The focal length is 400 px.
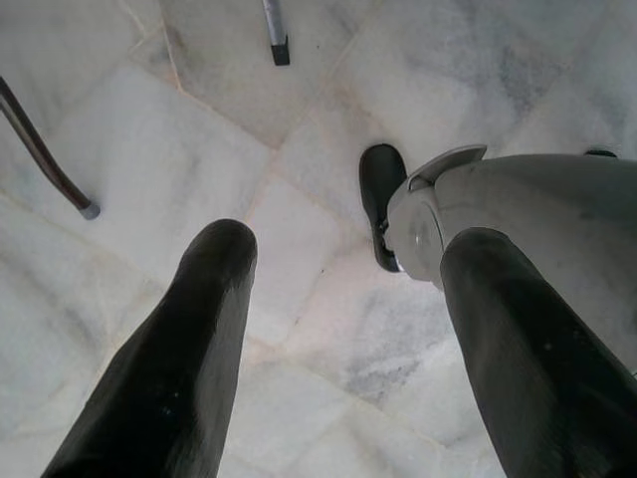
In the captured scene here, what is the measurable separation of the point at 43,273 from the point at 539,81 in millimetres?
804

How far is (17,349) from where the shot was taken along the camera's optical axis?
672 mm

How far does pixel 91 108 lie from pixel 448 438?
2.559 feet

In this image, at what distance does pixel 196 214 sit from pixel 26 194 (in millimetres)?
265

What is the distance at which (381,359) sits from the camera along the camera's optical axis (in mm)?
650

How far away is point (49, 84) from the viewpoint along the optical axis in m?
0.58

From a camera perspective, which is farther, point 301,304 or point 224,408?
point 301,304

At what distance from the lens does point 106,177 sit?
0.60 meters

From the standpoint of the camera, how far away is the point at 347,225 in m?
0.60

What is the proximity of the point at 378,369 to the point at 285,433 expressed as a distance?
0.663 feet

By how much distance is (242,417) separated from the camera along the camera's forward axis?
68.6 cm

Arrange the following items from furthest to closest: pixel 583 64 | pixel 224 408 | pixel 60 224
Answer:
1. pixel 60 224
2. pixel 583 64
3. pixel 224 408

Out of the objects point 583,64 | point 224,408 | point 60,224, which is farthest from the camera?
point 60,224

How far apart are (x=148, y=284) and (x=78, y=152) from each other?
224 millimetres

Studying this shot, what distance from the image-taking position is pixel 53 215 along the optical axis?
616 mm

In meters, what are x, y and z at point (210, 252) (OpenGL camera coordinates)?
(-0.023, -0.003, -0.086)

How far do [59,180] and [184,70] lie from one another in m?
0.23

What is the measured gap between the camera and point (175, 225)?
0.61m

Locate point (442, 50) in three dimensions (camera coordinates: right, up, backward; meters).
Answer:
(0.170, 0.262, -0.550)

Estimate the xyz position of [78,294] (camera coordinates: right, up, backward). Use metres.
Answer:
(-0.390, -0.088, -0.645)

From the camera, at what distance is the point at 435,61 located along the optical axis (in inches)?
21.77

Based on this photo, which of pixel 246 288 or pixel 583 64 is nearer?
pixel 246 288

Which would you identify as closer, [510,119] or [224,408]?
[224,408]
